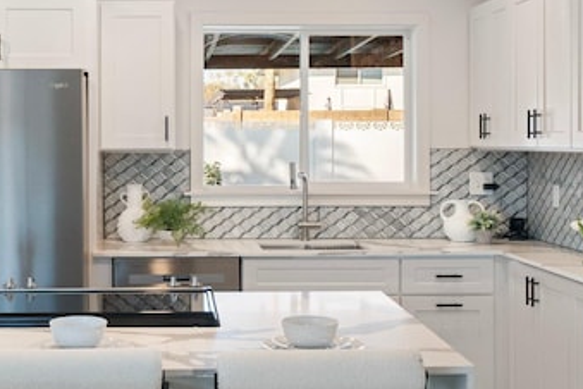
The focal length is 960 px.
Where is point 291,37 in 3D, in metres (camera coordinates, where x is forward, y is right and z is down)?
(5.56, 0.00, -0.91)

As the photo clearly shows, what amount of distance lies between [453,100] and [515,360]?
152 centimetres

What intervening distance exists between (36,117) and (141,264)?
2.97 ft

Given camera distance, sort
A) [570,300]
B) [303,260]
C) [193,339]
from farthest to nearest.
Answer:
[303,260], [570,300], [193,339]

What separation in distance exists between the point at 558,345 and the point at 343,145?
6.18ft

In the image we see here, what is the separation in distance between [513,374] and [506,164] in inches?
51.7

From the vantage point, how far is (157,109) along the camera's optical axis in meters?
4.95

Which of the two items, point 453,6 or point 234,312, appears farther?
point 453,6

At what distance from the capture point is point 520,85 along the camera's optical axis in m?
4.74

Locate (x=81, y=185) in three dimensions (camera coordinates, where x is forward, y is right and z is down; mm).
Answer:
(4412, -972, -42)

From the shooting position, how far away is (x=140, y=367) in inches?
83.9

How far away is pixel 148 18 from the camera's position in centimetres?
491

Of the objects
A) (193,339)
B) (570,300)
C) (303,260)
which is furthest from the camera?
(303,260)

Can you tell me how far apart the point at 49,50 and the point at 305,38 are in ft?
5.03

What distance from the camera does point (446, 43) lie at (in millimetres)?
5486

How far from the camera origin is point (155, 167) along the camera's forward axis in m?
5.35

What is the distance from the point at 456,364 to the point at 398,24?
3324 millimetres

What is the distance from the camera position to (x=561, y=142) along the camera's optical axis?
428 cm

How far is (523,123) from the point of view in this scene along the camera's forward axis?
470 centimetres

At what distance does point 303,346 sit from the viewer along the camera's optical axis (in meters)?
2.47

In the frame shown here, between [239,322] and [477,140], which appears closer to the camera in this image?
[239,322]

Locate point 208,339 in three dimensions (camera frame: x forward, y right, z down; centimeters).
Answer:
(263, -23, 40)

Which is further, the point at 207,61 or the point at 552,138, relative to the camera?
the point at 207,61
